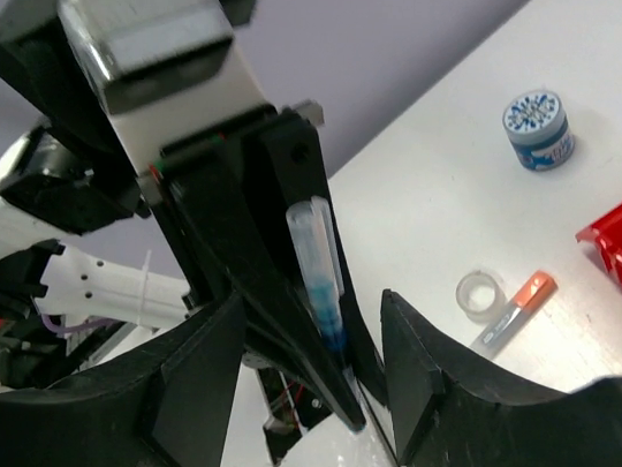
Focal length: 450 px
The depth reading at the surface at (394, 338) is 12 centimetres.
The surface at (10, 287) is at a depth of 43 centimetres.
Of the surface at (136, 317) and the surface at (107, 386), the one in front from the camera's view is the surface at (107, 386).
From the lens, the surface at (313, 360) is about 18 centimetres away.
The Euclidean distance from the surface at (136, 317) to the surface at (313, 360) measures 36 centimetres.
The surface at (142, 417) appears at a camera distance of 7 centimetres.
